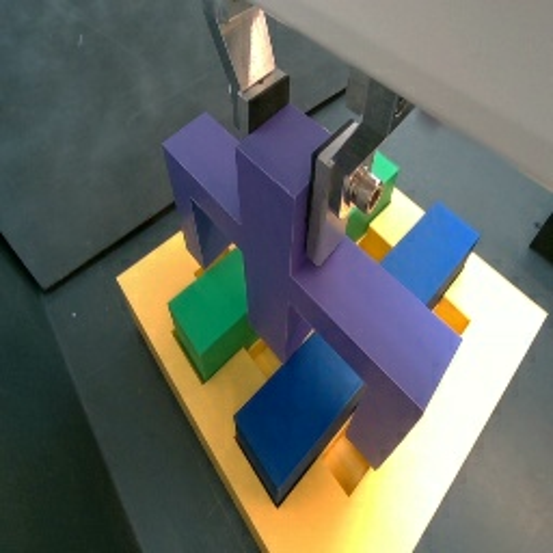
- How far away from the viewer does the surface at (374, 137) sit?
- 4.0 inches or so.
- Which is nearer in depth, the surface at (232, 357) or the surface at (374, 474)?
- The surface at (374, 474) is closer.
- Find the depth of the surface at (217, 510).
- It's 9.2 inches away.
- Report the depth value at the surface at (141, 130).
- The surface at (141, 130) sits about 13.6 inches away.
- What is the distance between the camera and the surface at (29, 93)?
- Looks like 11.8 inches.
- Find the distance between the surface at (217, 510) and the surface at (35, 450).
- Around 4.6 inches, point to point.
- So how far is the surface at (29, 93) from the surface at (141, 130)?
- ~3.8 inches
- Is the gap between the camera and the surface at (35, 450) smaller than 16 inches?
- yep
